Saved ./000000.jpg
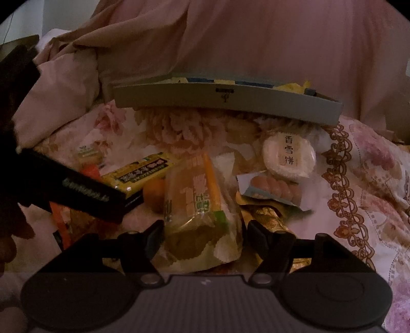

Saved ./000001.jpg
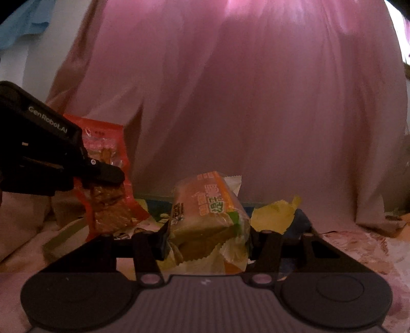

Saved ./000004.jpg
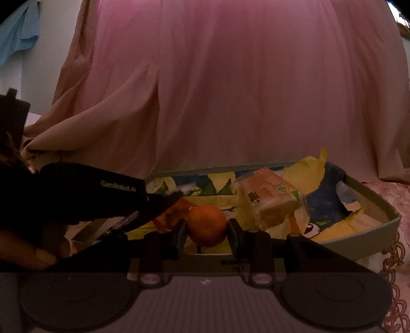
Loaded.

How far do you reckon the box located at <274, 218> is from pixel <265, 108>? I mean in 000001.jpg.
about 23.4 centimeters

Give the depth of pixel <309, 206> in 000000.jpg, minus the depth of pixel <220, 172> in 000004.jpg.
-18.3 centimeters

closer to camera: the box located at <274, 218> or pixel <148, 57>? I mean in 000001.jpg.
the box located at <274, 218>

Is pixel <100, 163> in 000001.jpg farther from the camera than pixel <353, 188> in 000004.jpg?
no

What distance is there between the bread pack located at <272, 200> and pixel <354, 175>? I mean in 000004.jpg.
about 39.4 centimeters

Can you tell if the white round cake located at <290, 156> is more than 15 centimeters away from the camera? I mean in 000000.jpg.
yes

